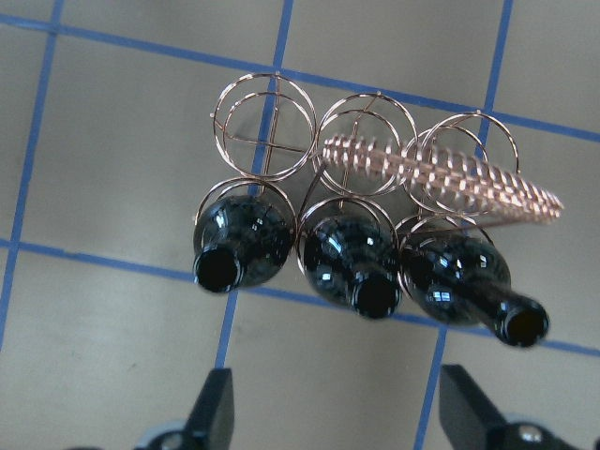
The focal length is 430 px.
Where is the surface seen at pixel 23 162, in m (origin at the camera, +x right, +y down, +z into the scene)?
(-0.307, -0.065, 0.470)

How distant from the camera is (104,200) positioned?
47.3 cm

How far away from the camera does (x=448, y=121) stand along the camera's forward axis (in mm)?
476

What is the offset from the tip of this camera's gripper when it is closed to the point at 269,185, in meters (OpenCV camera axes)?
(-0.049, -0.099, 0.298)

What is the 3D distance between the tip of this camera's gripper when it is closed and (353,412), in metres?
0.365

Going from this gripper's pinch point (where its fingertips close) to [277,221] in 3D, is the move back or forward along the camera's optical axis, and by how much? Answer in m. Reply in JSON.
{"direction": "forward", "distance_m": 0.149}

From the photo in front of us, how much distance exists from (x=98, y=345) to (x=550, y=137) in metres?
0.552

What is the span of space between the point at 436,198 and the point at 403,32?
18.5 cm

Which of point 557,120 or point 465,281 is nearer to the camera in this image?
point 465,281

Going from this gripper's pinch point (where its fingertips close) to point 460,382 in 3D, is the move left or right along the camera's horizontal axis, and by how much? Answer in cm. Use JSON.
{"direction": "right", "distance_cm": 3.8}

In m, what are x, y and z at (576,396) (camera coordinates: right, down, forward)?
(0.310, 0.200, 0.494)

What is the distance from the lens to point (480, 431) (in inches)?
4.58

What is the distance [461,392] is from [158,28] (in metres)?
0.473

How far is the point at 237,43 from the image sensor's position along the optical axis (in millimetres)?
469

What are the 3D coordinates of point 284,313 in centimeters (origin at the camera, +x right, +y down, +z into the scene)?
(-2.4, 10.2, 48.3)

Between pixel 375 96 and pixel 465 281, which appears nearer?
pixel 465 281

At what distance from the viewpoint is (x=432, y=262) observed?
0.324m

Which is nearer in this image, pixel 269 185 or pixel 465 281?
pixel 465 281

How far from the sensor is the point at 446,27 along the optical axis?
1.550 feet

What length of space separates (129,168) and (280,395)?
30.2cm

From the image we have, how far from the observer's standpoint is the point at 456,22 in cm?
47.2

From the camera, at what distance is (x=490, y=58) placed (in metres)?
0.475

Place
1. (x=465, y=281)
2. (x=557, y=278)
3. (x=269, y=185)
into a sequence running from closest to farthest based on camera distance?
(x=465, y=281), (x=269, y=185), (x=557, y=278)

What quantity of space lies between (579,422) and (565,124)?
34.1 centimetres

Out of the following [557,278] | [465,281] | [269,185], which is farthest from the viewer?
[557,278]

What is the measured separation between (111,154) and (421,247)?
0.343m

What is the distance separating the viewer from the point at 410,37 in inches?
18.59
